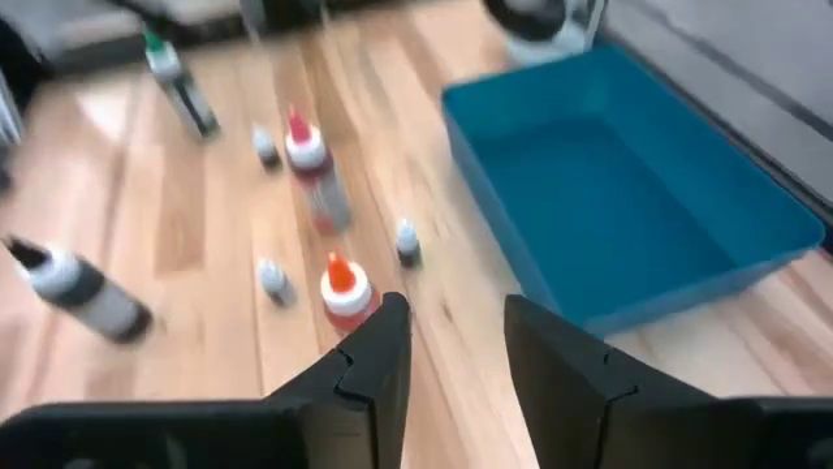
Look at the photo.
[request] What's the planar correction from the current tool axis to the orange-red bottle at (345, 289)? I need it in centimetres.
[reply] Left 5.1cm; down 5.6cm.
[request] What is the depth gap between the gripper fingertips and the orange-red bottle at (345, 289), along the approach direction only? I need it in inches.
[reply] Around 4.6in.
